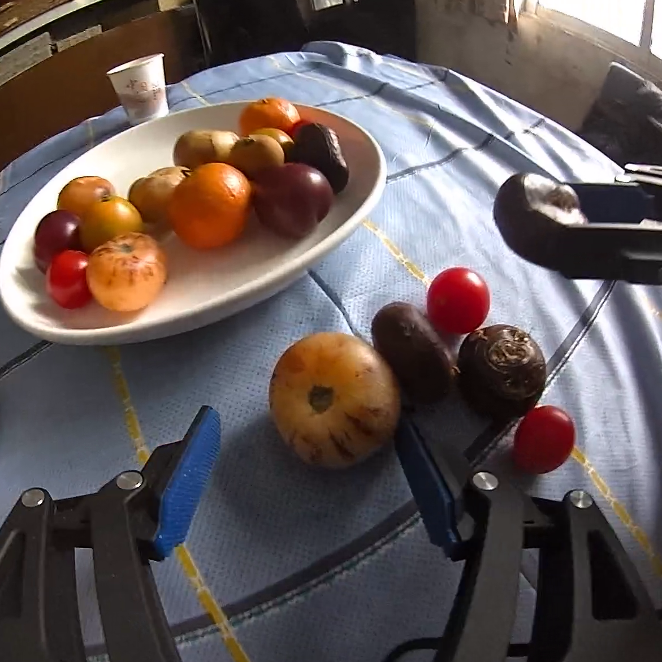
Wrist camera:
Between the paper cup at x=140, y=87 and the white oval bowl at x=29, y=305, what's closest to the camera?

The white oval bowl

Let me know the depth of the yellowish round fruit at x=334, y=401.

10.6 cm

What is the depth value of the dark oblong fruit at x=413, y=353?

11.1 cm

